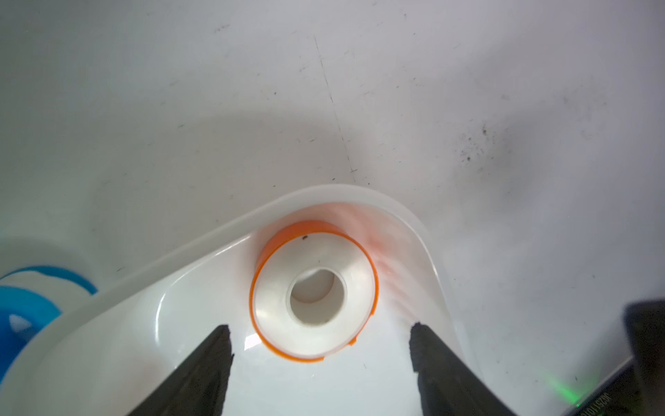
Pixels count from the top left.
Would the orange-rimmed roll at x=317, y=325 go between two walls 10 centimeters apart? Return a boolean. True
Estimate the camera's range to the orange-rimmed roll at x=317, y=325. Around 12.8 centimeters.
